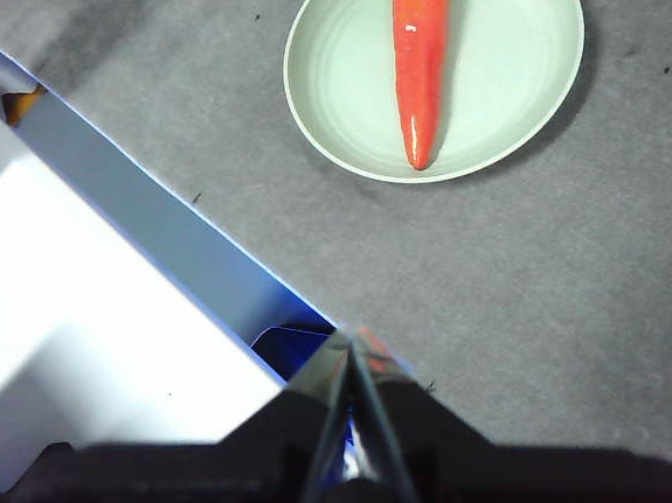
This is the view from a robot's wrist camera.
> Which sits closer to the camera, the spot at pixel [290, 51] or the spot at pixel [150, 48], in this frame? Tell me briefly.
It looks like the spot at pixel [290, 51] is nearer.
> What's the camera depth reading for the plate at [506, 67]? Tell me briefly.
Maybe 349 mm.
